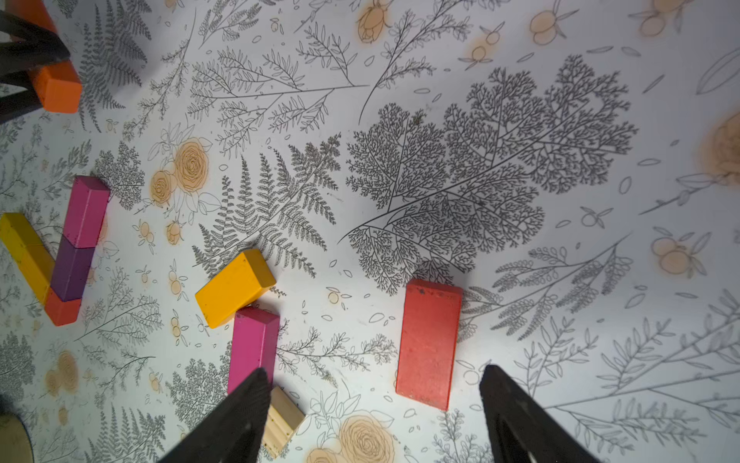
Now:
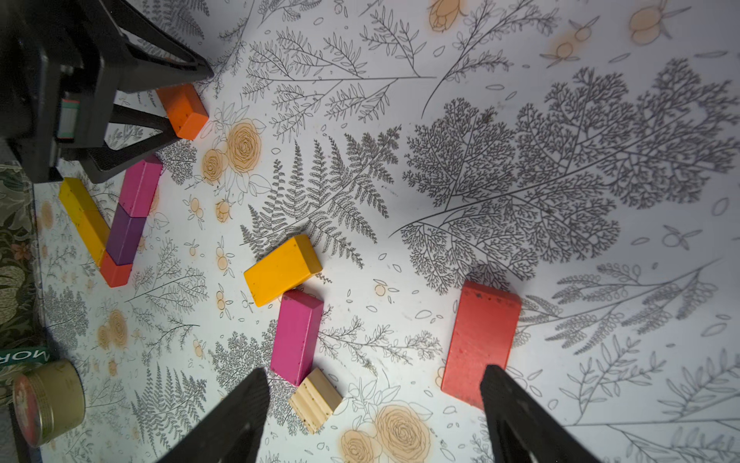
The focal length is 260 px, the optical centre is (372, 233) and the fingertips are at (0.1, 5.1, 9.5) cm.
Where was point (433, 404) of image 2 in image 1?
[394, 409]
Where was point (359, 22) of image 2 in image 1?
[294, 38]
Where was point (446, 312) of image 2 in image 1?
[397, 313]
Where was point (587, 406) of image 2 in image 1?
[535, 391]
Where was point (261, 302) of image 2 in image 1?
[214, 324]
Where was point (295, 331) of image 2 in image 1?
[250, 350]
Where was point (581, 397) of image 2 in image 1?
[529, 382]
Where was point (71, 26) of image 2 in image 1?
out of view
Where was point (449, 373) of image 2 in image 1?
[402, 374]
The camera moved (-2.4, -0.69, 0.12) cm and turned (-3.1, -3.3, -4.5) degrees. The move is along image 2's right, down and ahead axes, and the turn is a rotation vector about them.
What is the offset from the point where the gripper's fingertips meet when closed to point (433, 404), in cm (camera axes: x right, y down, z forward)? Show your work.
Match in image 1: (394, 409)
Lens distortion: small
Without the rotation = (394, 409) rotated by (3.1, 3.3, 4.5) degrees = (395, 392)
Shift in x = 395 - 433 = -38 px
Pixels from centre = 395 - 372 = 23 px
Depth = (focal length · move right - pixels from centre · move ahead) / shift = (260 · (-2.4) - 23 · 0.12) / (-38) = (-624 - 2.76) / (-38) = -626.76 / (-38) = 16.5 cm
Right of the camera ≈ 3.9 cm
Down from the camera ≈ 10.1 cm
Offset = (right, down, depth) - fingertips = (3.9, 10.1, 16.5) - (0.1, 5.1, 9.5) = (3.8, 5.0, 7.0) cm
Between the fingers? no
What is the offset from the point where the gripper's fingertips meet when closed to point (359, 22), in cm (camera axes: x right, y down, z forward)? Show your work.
Match in image 1: (294, 38)
Lens distortion: small
Without the rotation = (294, 38) rotated by (3.1, 3.3, 4.5) degrees = (323, 13)
Shift in x = 323 - 359 = -36 px
Pixels from centre = 323 - 372 = -49 px
Depth = (focal length · move right - pixels from centre · move ahead) / shift = (260 · (-2.4) - (-49) · 0.12) / (-36) = (-624 - (-5.88)) / (-36) = -618.12 / (-36) = 17.2 cm
Right of the camera ≈ -0.9 cm
Down from the camera ≈ -13.0 cm
Offset = (right, down, depth) - fingertips = (-0.9, -13.0, 17.2) - (0.1, 5.1, 9.5) = (-1.0, -18.1, 7.7) cm
Between the fingers? no
